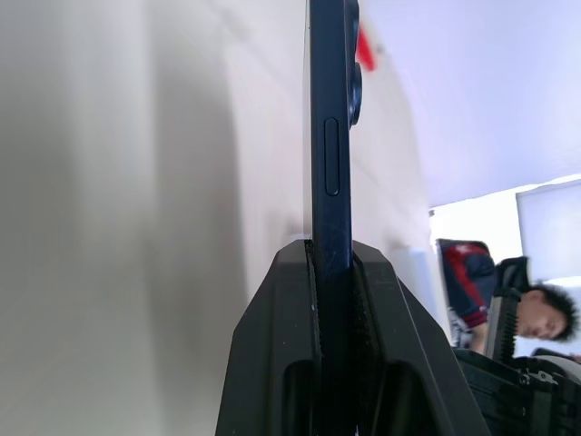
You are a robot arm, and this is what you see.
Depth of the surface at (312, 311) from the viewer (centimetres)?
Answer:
approx. 6.5 cm
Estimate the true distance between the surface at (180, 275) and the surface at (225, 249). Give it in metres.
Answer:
approx. 0.034 m
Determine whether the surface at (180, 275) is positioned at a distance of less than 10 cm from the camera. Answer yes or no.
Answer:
no
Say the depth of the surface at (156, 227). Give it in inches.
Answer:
approx. 5.7 in
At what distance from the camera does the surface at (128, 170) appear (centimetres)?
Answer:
approx. 14.1 cm
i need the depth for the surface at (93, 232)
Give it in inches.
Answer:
approx. 4.8 in
